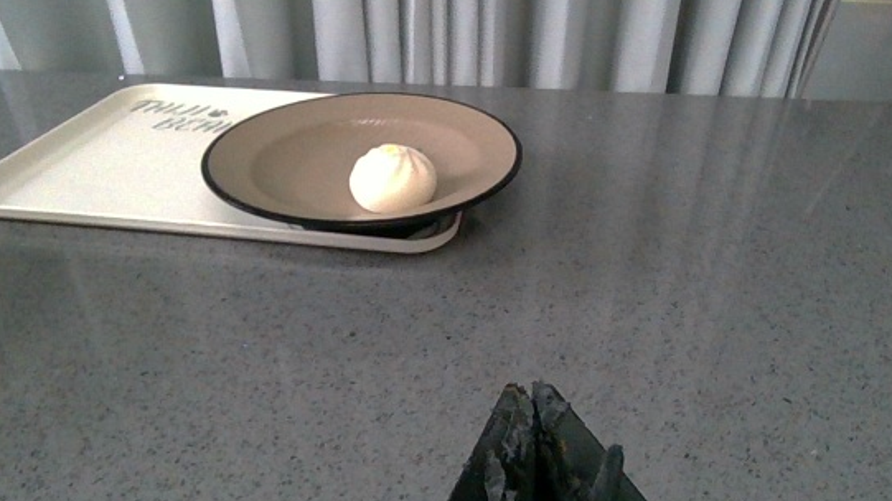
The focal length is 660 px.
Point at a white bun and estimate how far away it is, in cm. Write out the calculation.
Pixel: (393, 177)
Edge pixels: (350, 178), (436, 178)
Size in pixels = 436 - 350 = 86 px
Physical size ≈ 5.7 cm
Depth = focal length × physical size / size in pixels = 660 × 5.7 / 86 = 43.7 cm
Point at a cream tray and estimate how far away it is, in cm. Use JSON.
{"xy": [79, 157], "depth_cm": 55.7}
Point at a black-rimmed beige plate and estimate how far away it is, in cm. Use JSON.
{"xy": [289, 154], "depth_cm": 50.9}
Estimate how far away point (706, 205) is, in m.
0.51
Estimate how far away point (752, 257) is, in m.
0.45
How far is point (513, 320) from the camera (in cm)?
38.4
